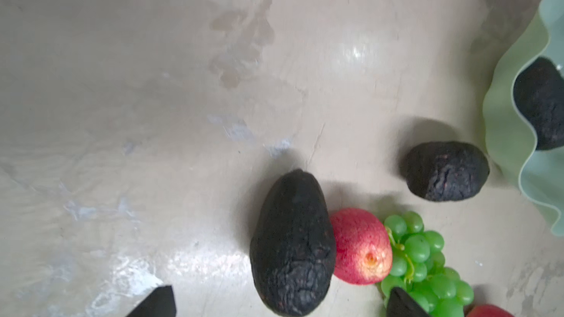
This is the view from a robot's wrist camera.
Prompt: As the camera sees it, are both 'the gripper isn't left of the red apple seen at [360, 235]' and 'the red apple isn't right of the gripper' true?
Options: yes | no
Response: no

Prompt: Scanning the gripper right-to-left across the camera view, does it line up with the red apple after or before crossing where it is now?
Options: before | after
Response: before

